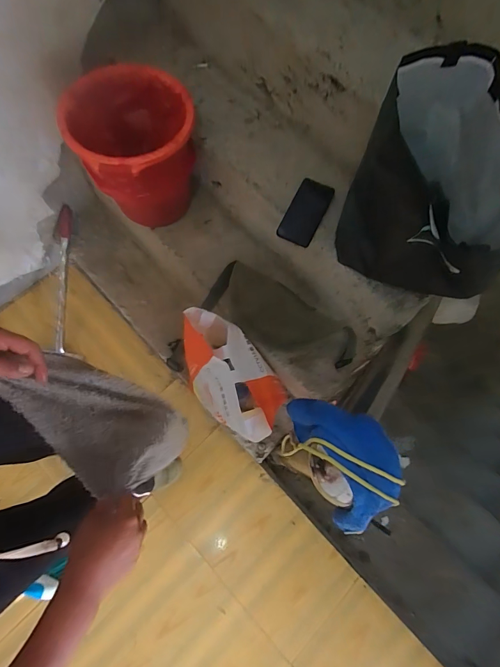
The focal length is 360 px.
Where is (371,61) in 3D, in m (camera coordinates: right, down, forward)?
(0.243, -0.544, 0.701)

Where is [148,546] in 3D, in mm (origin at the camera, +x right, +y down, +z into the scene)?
(-299, 633, 1084)

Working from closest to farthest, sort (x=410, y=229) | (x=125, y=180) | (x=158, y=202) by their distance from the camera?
(x=410, y=229), (x=125, y=180), (x=158, y=202)

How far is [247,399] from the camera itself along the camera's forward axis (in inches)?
39.27

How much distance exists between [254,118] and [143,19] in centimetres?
40.9

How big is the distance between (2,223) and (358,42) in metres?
1.039

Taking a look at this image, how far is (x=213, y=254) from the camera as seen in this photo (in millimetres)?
1031

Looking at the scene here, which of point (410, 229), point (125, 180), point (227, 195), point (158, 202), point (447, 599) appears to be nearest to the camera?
point (410, 229)

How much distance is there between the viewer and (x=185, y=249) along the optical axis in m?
1.042

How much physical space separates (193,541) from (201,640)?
0.798 feet

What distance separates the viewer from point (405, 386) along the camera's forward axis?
195.3 centimetres

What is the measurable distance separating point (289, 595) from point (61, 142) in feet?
4.787

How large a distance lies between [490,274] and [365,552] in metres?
1.145

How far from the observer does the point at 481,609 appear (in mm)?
1206

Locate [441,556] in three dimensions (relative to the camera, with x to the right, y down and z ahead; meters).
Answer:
(0.641, 0.745, 1.175)

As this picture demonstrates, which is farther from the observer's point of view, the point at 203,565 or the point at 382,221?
the point at 203,565

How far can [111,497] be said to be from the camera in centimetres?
50.3

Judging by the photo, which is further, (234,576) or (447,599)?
(447,599)

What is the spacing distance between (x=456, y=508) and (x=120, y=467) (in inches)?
55.63

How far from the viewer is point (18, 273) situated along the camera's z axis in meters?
1.272

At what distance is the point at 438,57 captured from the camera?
47.6cm

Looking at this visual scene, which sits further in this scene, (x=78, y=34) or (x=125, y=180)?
(x=78, y=34)

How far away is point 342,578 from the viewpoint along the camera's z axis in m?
1.033
